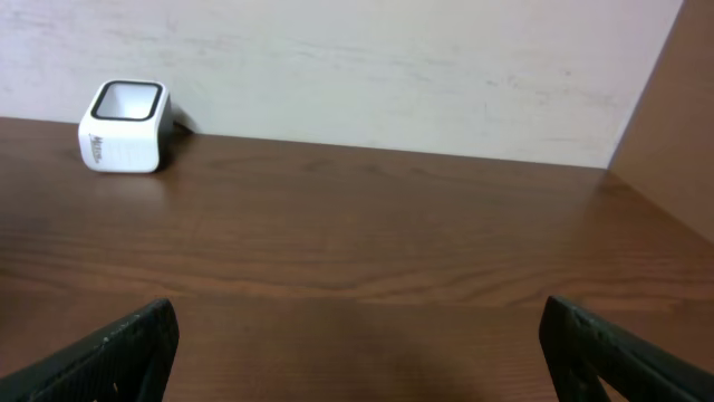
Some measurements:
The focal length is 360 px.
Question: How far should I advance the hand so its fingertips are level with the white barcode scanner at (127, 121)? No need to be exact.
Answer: 14 in

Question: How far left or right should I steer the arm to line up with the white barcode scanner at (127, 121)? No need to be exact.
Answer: left: 11 in

